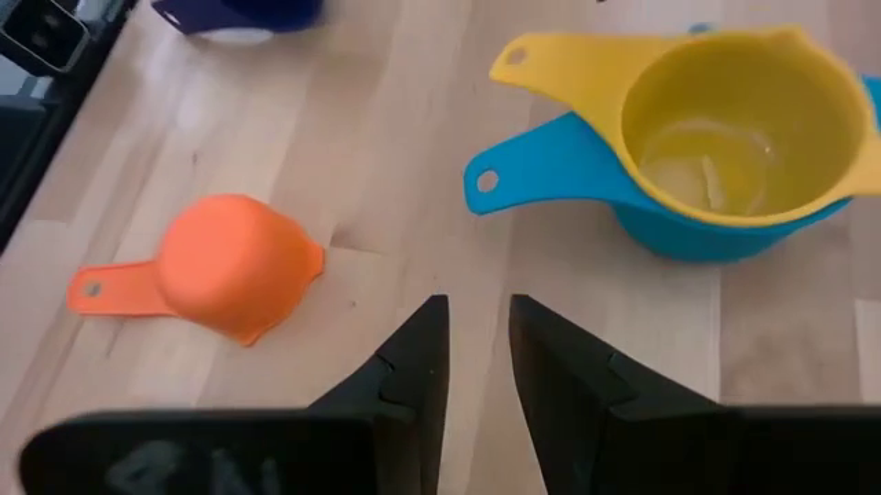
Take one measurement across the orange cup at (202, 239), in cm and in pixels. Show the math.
True size: about 5.8 cm
Opposite edges: (187, 318), (211, 197)
Size in the image = sqrt((211 - 187)^2 + (318 - 197)^2) = 123 px
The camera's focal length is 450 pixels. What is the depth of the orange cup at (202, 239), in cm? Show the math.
Depth = focal length * true size / size in the image = 450 * 5.8 / 123 = 21.2 cm
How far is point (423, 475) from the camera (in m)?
0.067
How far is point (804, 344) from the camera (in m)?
0.174
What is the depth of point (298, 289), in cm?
22.6
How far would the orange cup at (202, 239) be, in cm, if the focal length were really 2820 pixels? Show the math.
Depth = focal length * true size / size in the image = 2820 * 5.8 / 123 = 133.0 cm
